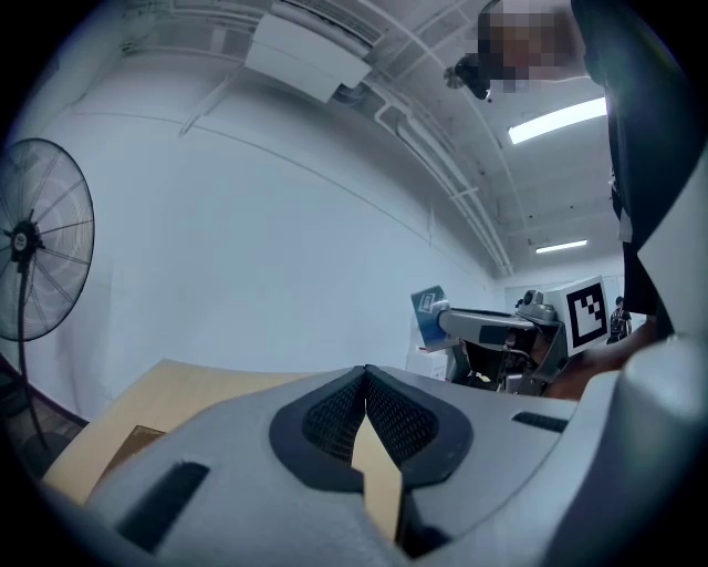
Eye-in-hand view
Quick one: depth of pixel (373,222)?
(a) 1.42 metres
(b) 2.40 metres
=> a
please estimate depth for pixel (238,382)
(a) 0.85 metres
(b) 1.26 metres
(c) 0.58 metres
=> c
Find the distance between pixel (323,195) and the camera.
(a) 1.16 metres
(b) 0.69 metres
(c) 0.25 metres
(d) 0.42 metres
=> a
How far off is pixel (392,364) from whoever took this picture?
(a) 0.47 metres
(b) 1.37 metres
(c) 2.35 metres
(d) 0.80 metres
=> b
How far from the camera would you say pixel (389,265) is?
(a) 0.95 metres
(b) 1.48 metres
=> b
